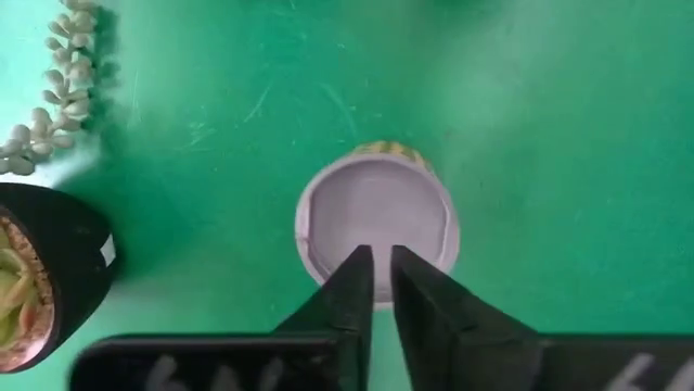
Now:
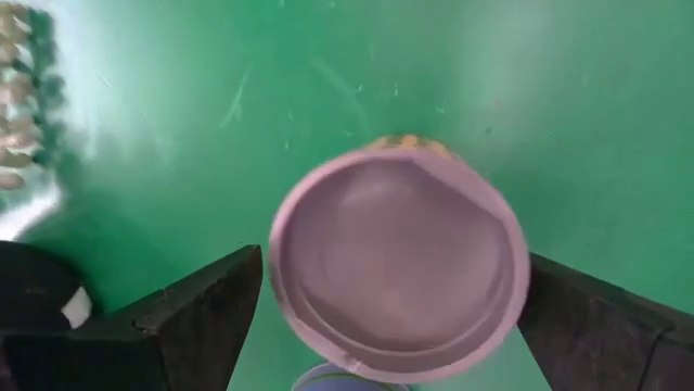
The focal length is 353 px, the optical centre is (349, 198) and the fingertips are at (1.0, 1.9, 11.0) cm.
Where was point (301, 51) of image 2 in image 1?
[314, 76]
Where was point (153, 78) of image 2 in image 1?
[193, 76]
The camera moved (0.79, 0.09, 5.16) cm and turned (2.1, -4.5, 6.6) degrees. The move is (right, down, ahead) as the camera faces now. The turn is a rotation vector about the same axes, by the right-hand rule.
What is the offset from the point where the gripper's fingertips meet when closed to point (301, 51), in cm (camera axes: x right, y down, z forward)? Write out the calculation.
Same point in image 1: (314, 76)
Lens distortion: small
Without the rotation = (314, 76) rotated by (-2.1, 4.5, -6.6) degrees = (329, 94)
Parallax in y = 94 - 51 = 43 px
Pixels from centre = 94 - 198 = -104 px
Depth = (focal length * move down - pixels from centre * move ahead) / parallax = (353 * 0.09 - (-104) * 5.16) / 43 = (31.77 - (-536.64)) / 43 = 568.41 / 43 = 13.2 cm
Right of the camera = (x - centre x) * depth / focal length = (301 - 349) * 13.2 / 353 = -1.8 cm
Down from the camera = (y - centre y) * depth / focal length = (51 - 198) * 13.2 / 353 = -5.5 cm
From the fingertips = (right, down, depth) - fingertips = (-1.8, -5.5, 13.2) - (1.0, 1.9, 11.0) = (-2.8, -7.4, 2.2) cm
Would the fingertips close on that exact spot? no
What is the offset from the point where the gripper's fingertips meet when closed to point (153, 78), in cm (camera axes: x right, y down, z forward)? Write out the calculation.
Same point in image 1: (193, 76)
Lens distortion: small
Without the rotation = (193, 76) rotated by (-2.1, 4.5, -6.6) degrees = (215, 110)
Parallax in x = 215 - 153 = 62 px
Pixels from centre = 215 - 349 = -134 px
Depth = (focal length * move right - pixels from centre * move ahead) / parallax = (353 * 0.79 - (-134) * 5.16) / 62 = (278.87 - (-691.44)) / 62 = 970.31 / 62 = 15.7 cm
Right of the camera ~ -8.9 cm
Down from the camera ~ -5.4 cm
From the fingertips = (right, down, depth) - fingertips = (-8.9, -5.4, 15.7) - (1.0, 1.9, 11.0) = (-9.9, -7.3, 4.7) cm
Would the fingertips close on that exact spot? no
